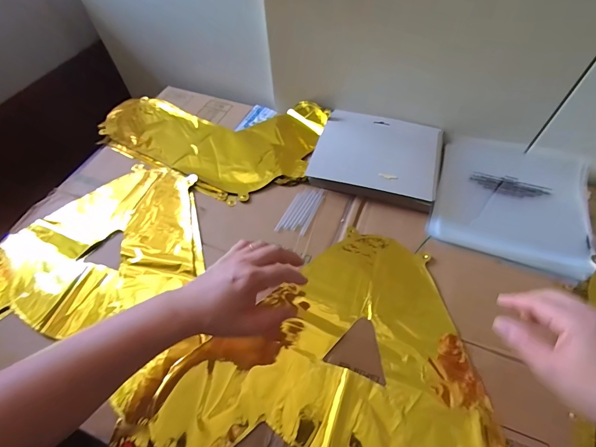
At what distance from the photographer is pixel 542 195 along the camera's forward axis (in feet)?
1.633

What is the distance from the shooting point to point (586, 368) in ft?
0.796

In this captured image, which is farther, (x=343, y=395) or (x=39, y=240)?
(x=39, y=240)

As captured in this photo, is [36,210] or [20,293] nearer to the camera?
[20,293]

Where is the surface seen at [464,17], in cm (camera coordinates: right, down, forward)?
(31.6, -39.1, 61.7)

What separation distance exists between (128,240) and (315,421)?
351 millimetres

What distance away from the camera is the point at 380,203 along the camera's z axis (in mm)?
506

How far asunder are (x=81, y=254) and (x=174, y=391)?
0.837 ft

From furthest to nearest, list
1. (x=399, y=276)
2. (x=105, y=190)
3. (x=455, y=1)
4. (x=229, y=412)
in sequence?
(x=455, y=1)
(x=105, y=190)
(x=399, y=276)
(x=229, y=412)

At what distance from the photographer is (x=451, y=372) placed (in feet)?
1.192

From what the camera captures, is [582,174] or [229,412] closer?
[229,412]

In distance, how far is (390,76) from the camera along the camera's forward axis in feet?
2.207

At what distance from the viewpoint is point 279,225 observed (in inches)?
19.22

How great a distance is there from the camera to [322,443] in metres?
0.332

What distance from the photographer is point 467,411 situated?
13.52 inches

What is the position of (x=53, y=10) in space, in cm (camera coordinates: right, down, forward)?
(-72.3, -63.1, 96.1)

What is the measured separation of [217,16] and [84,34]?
47.4 centimetres

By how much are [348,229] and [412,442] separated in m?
0.271

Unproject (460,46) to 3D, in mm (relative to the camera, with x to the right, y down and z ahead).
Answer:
(320, -346, 637)

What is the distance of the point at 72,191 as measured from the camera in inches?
22.10

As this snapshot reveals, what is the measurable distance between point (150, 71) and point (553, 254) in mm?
1082

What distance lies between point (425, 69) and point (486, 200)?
12.77 inches

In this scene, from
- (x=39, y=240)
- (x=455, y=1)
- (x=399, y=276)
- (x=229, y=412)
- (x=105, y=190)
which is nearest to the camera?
(x=229, y=412)
